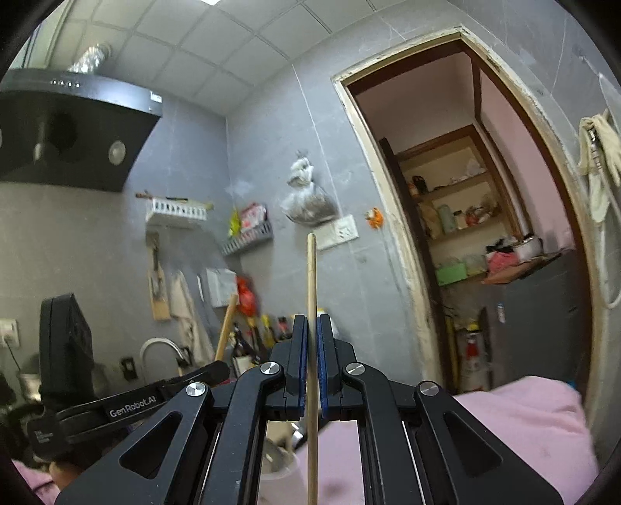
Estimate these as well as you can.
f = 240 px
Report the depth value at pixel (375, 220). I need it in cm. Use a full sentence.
Seen from the camera, pixel (375, 220) lies at a depth of 77.4 cm.

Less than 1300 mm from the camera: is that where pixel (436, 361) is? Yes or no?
yes

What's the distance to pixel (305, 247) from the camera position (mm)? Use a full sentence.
The distance from the camera to pixel (305, 247) is 952 mm.

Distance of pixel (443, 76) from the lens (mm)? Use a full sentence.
The distance between the lens and pixel (443, 76) is 1193 mm.

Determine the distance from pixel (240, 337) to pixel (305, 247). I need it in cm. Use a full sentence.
The actual distance between pixel (240, 337) and pixel (305, 247) is close to 44.8 cm.

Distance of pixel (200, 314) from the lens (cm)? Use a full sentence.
The camera sees pixel (200, 314) at a depth of 90.2 cm.

